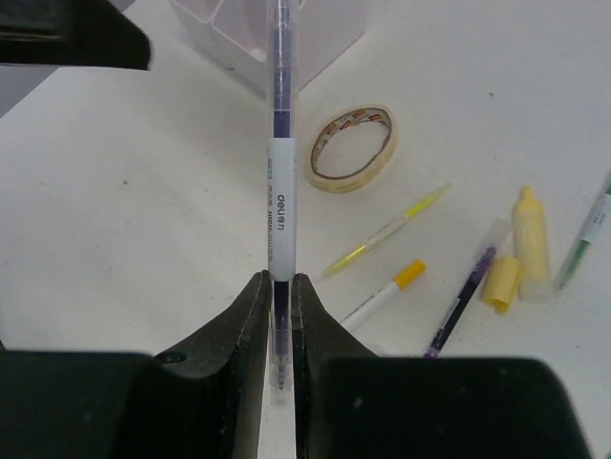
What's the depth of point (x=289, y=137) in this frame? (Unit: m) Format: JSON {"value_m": 0.130}
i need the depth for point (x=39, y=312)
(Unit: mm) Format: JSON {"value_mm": 425}
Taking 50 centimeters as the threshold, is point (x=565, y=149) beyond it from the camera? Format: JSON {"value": false}
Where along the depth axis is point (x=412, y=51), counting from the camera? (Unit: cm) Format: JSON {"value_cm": 46.0}
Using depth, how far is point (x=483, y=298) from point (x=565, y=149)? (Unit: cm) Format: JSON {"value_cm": 16.7}
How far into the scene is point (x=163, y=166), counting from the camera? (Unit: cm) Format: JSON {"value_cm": 46.9}
